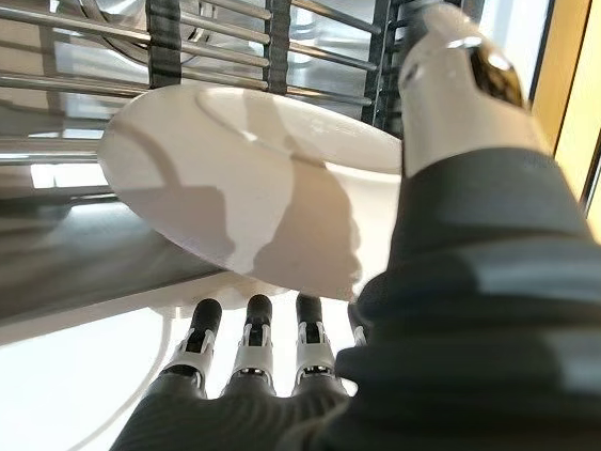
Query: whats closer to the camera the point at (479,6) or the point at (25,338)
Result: The point at (25,338), I think.
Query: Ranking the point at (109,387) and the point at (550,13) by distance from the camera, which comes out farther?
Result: The point at (550,13) is deeper.
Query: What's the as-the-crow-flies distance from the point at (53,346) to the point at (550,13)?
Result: About 42.3cm.
